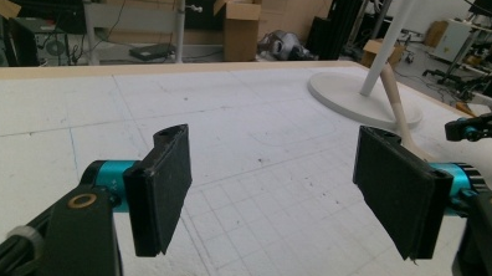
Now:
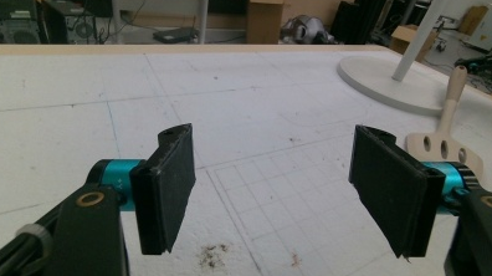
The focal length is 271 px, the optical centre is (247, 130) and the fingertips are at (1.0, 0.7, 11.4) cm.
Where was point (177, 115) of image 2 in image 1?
[143, 139]
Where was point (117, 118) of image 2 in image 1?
[79, 146]
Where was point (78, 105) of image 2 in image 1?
[37, 132]
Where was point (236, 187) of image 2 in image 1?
[202, 213]
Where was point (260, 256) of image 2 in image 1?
out of view
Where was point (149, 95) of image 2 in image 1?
[115, 119]
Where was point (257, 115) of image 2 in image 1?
[227, 135]
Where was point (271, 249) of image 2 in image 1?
out of view
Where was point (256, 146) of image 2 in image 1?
[224, 168]
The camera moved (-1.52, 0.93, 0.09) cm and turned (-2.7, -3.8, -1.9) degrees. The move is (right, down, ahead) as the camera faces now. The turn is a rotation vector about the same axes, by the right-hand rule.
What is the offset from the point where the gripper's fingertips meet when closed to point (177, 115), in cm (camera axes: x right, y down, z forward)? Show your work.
Match in image 1: (143, 139)
Lens distortion: small
With the camera's turn undone = (143, 139) rotated by (2.7, 3.8, 1.9) degrees = (163, 123)
Disparity in x = 163 − 177 = -14 px
Pixels from centre = 163 − 247 = -84 px
Depth = (focal length × move right − pixels from centre × move ahead) / disparity = (271 × (-1.52) − (-84) × 0.09) / (-14) = (-411.92 − (-7.56)) / (-14) = -404.36 / (-14) = 28.9 cm
Right of the camera = (x − centre x) × depth / focal length = (177 − 247) × 28.9 / 271 = -7.5 cm
Down from the camera = (y − centre y) × depth / focal length = (115 − 130) × 28.9 / 271 = -1.6 cm
From the fingertips = (right, down, depth) − fingertips = (-7.5, -1.6, 28.9) − (1.0, 0.7, 11.4) = (-8.5, -2.3, 17.5) cm
Between the fingers? no
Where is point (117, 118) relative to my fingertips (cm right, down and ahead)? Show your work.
Match in image 1: (79, 146)
Lens distortion: small
With the camera's turn undone = (79, 146) rotated by (2.7, 3.8, 1.9) degrees = (103, 128)
Disparity in x = 103 − 117 = -14 px
Pixels from centre = 103 − 247 = -144 px
Depth = (focal length × move right − pixels from centre × move ahead) / disparity = (271 × (-1.52) − (-144) × 0.09) / (-14) = (-411.92 − (-12.96)) / (-14) = -398.96 / (-14) = 28.5 cm
Right of the camera = (x − centre x) × depth / focal length = (117 − 247) × 28.5 / 271 = -13.7 cm
Down from the camera = (y − centre y) × depth / focal length = (118 − 130) × 28.5 / 271 = -1.3 cm
From the fingertips = (right, down, depth) − fingertips = (-13.7, -1.3, 28.5) − (1.0, 0.7, 11.4) = (-14.7, -2.0, 17.1) cm
Between the fingers? no
